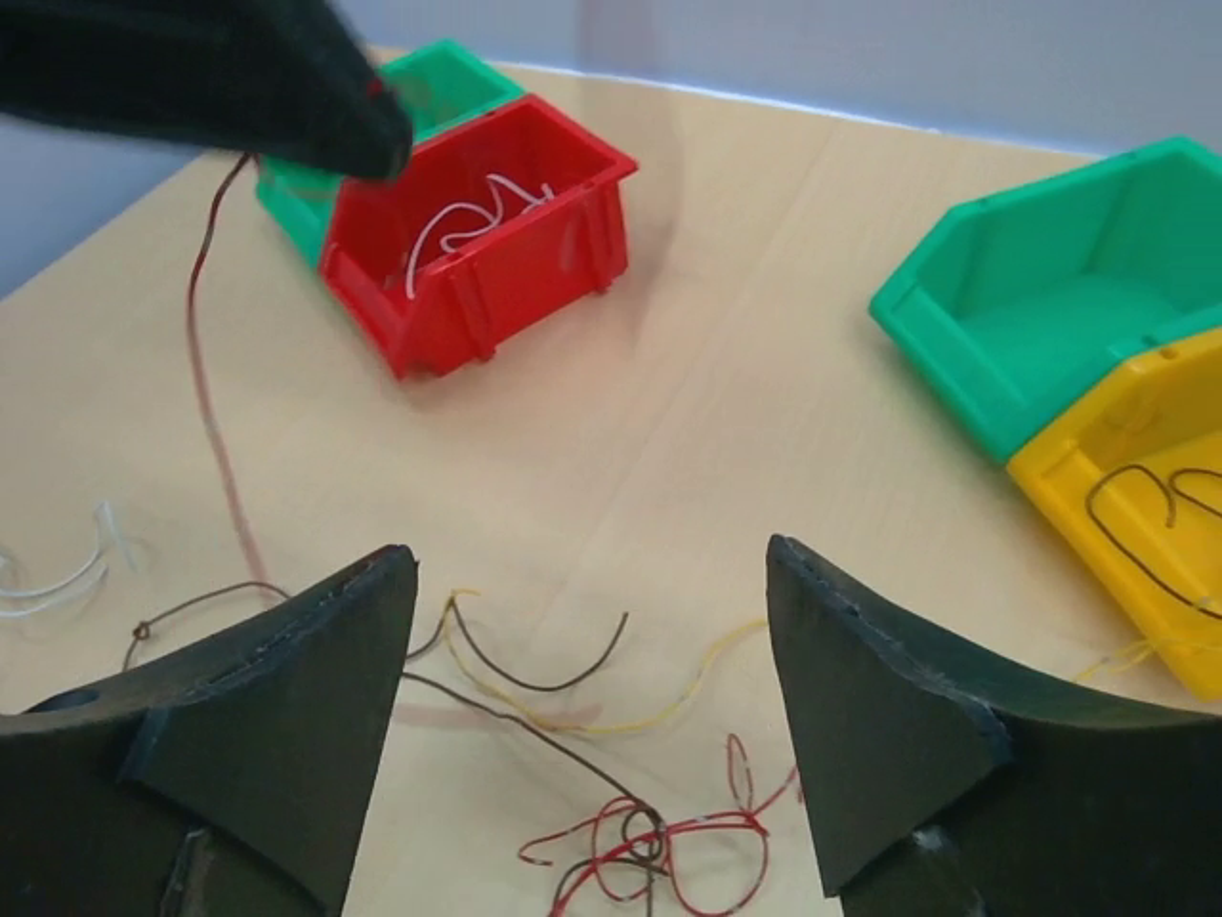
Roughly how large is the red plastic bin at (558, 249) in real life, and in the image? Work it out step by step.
Real span ≈ 19.2 cm
Edges: (346, 306), (633, 162)
Span in pixels = sqrt((633 - 346)^2 + (306 - 162)^2) = 321 px
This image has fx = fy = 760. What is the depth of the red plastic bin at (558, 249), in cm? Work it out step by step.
Distance from the camera = focal length * real span / span in pixels = 760 * 19.2 / 321 = 45.5 cm
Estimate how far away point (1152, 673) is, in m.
0.311
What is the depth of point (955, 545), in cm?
35.6
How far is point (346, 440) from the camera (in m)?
0.435
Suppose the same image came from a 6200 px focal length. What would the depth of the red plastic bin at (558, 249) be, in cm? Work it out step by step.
Distance from the camera = focal length * real span / span in pixels = 6200 * 19.2 / 321 = 370.8 cm
